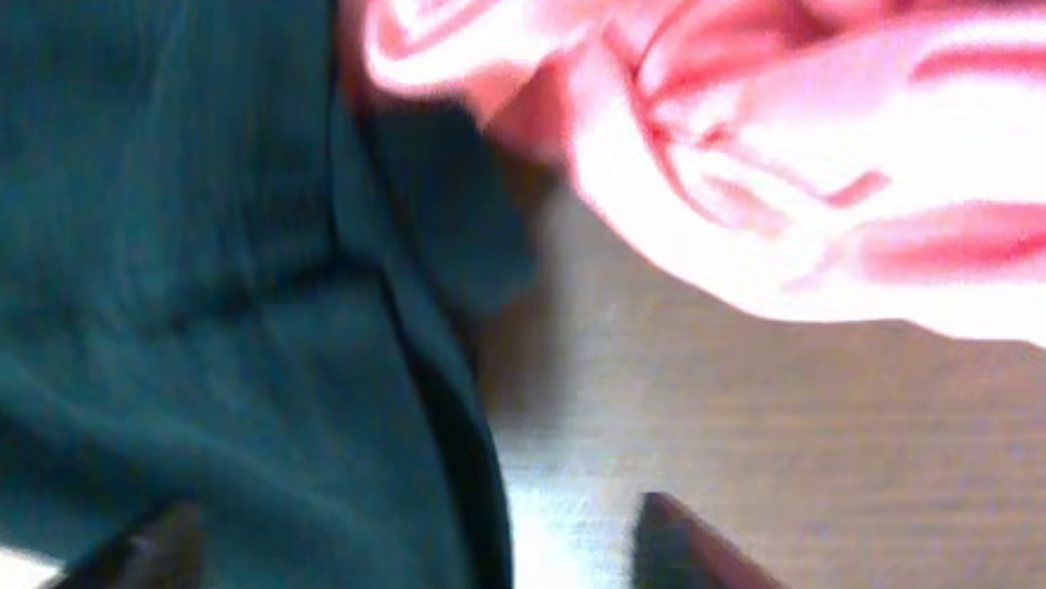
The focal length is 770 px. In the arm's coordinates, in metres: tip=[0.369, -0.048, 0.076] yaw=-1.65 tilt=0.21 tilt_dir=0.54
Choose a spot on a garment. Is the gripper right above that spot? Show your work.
Garment: pixel (832, 78)
Going straight down, the gripper lands at: (464, 338)
Offset right in the picture ≈ 0.061 m
Offset up in the picture ≈ 0.057 m
Picture right, in the arm's axes = (cos(yaw), sin(yaw)) = (cos(-1.65), sin(-1.65)) = (-0.079, -0.997)
Picture up, in the arm's axes = (-sin(yaw), cos(yaw)) = (0.997, -0.079)
Move = offset right × picture right + offset up × picture up = 0.061 × (-0.079, -0.997) + 0.057 × (0.997, -0.079) = (0.052, -0.065) m
Goal = tip + move = (0.369, -0.048) + (0.052, -0.065) = (0.421, -0.113) m
Length of the move = √(0.052² + (-0.065)²) = 0.083 m
Lined up (within 0.02 m)? 0.083 ≥ 0.02, so no
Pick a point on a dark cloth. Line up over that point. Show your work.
Dark cloth: pixel (74, 276)
Going straight down, the gripper lands at: (464, 338)
Offset right in the picture ≈ -0.092 m
Offset up in the picture ≈ 0.011 m
Picture right, in the arm's axes = (cos(yaw), sin(yaw)) = (cos(-1.65), sin(-1.65)) = (-0.079, -0.997)
Picture up, in the arm's axes = (-sin(yaw), cos(yaw)) = (0.997, -0.079)
Move = offset right × picture right + offset up × picture up = -0.092 × (-0.079, -0.997) + 0.011 × (0.997, -0.079) = (0.018, 0.091) m
Goal = tip + move = (0.369, -0.048) + (0.018, 0.091) = (0.387, 0.043) m
Length of the move = √(0.018² + 0.091²) = 0.093 m
Lined up already (within 0.02 m)? 0.093 ≥ 0.02, so no
